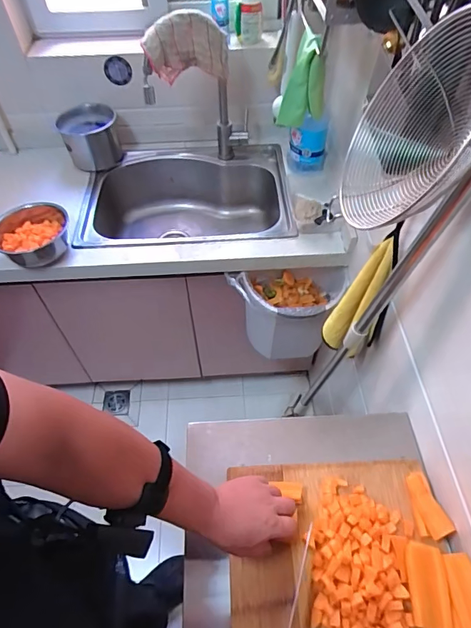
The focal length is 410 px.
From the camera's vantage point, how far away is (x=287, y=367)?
1.502 meters

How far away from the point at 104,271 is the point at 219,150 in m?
0.530

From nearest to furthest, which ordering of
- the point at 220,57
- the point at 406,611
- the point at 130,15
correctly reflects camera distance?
the point at 406,611
the point at 220,57
the point at 130,15

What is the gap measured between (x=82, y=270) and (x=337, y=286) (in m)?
0.663

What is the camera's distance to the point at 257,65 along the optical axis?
44.28 inches

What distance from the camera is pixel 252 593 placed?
22.52 inches

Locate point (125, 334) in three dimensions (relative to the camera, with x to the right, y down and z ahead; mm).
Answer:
(-378, 70, 1407)

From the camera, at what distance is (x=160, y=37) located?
3.040ft

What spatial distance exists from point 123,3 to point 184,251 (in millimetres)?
788

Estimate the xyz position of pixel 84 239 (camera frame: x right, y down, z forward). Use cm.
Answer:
(-38.4, -19.0, 104.3)

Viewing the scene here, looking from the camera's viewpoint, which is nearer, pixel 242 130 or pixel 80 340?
pixel 242 130

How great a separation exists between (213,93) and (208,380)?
1022 millimetres

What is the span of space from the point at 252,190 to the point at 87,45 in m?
0.604

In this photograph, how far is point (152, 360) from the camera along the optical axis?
4.871ft

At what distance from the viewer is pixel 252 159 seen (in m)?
1.240

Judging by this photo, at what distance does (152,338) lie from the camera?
143.2 cm

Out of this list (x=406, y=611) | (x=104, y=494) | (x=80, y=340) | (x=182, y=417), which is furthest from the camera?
(x=182, y=417)

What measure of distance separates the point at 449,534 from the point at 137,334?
1073mm

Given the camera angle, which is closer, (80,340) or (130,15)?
(130,15)

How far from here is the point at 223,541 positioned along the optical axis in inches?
20.35

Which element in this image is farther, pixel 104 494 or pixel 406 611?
pixel 406 611

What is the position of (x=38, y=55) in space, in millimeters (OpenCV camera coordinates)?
(-559, -733, 1163)

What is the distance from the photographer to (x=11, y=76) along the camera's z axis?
1188 mm
